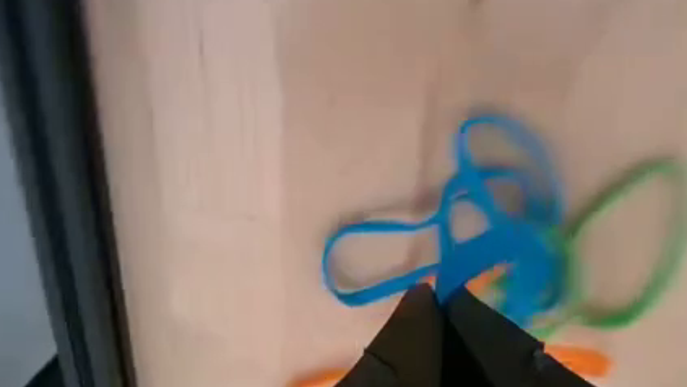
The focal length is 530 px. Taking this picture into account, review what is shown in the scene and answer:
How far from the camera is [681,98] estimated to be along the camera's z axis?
16.7 centimetres

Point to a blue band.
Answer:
(475, 234)

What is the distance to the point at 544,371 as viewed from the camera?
0.06 meters

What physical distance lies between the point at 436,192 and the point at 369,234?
0.03 m

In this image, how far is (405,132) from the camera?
184 mm

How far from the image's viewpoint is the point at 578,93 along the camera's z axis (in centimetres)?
17.1

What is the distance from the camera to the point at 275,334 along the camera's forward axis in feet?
0.74

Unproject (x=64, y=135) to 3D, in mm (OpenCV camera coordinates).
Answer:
(-91, -19, 183)

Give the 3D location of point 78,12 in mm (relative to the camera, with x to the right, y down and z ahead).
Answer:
(-85, -58, 181)

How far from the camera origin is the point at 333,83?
0.18 meters

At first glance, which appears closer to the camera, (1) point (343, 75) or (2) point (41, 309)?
(1) point (343, 75)

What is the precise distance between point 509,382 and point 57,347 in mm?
208

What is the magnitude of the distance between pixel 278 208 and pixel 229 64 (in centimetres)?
5.4

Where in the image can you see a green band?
[635,243]

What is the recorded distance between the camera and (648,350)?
0.21 meters

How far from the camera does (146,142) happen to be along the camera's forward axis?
198mm

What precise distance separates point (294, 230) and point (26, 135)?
0.09m

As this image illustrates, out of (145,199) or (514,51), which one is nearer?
(514,51)

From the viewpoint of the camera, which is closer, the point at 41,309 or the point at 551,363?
the point at 551,363
